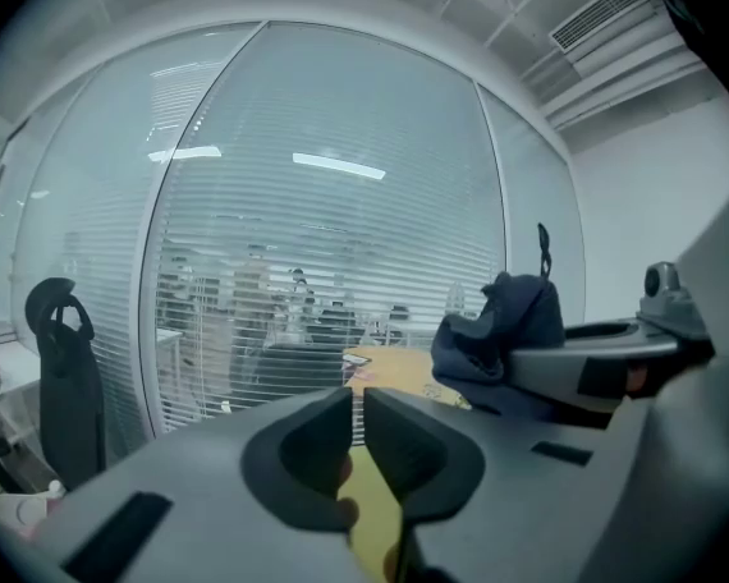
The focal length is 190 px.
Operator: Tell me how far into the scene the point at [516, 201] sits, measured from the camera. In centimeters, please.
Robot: About 67.1cm
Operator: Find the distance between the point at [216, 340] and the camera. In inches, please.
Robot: About 14.7in
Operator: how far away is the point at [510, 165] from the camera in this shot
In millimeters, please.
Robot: About 687mm
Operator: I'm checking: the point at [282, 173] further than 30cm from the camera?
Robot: Yes
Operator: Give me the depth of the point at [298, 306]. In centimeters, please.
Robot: About 43.0cm
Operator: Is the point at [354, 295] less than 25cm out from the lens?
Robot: No
